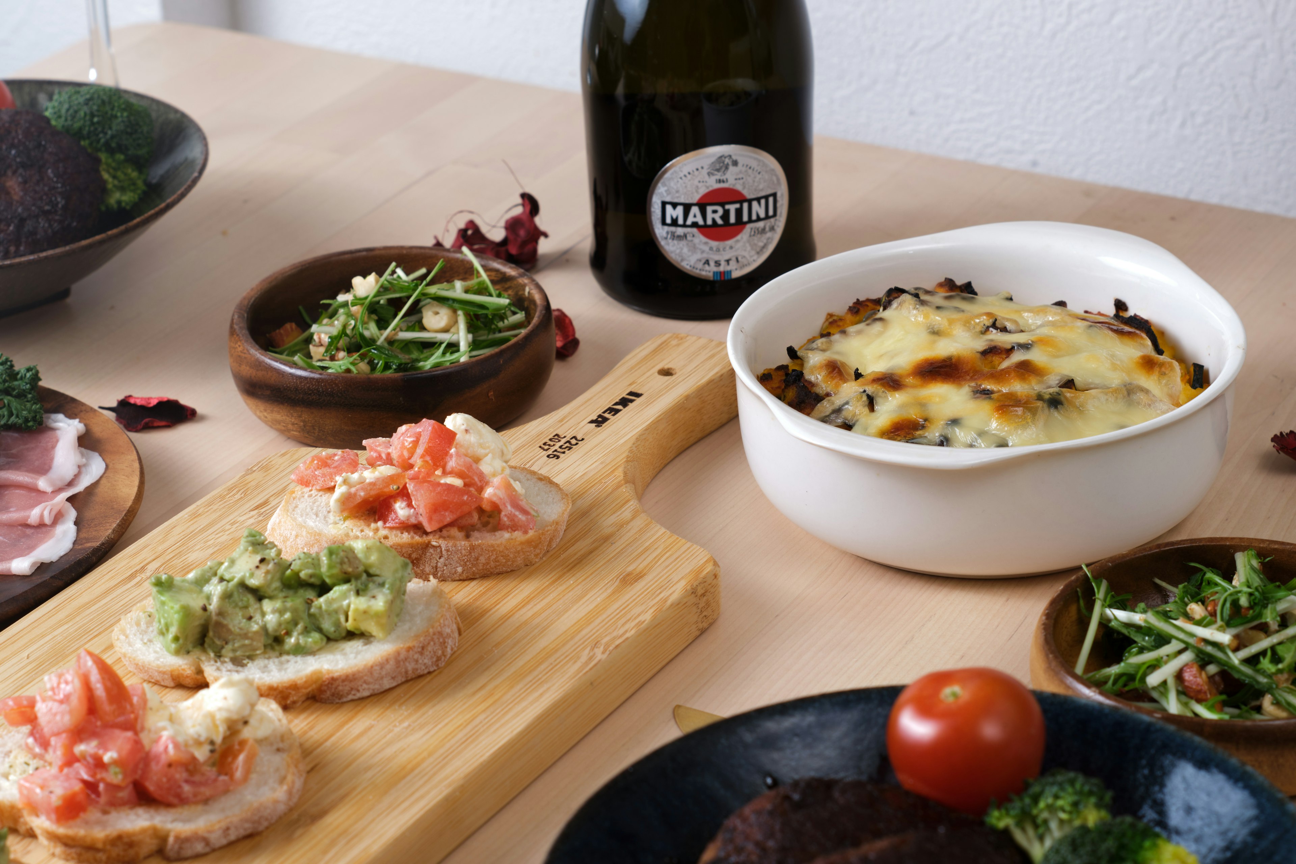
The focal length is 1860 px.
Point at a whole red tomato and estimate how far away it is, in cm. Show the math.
Position in the image: (966, 737)
Edges: (887, 740), (1044, 735)
Apparent size = sqrt((1044 - 887)**2 + (740 - 735)**2) = 157 px
Actual size ~ 4.1 cm
Distance = focal length * actual size / apparent size = 1860 * 4.1 / 157 = 48.6 cm
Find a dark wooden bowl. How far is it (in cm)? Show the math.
Position in the image: (390, 392)
Edges: (230, 358), (554, 350)
Apparent size = sqrt((554 - 230)**2 + (358 - 350)**2) = 324 px
Actual size ~ 12.1 cm
Distance = focal length * actual size / apparent size = 1860 * 12.1 / 324 = 69.5 cm
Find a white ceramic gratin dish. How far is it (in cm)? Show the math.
Position in the image: (989, 482)
Edges: (744, 432), (1230, 389)
Apparent size = sqrt((1230 - 744)**2 + (432 - 389)**2) = 488 px
Actual size ~ 15.5 cm
Distance = focal length * actual size / apparent size = 1860 * 15.5 / 488 = 59.1 cm
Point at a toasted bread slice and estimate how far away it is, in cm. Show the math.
Position in the image: (307, 670)
Edges: (129, 667), (458, 644)
Apparent size = sqrt((458 - 129)**2 + (667 - 644)**2) = 330 px
Actual size ~ 10.1 cm
Distance = focal length * actual size / apparent size = 1860 * 10.1 / 330 = 56.9 cm
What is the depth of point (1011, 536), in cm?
58.0
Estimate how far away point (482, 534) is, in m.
0.62
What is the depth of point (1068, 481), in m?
0.57
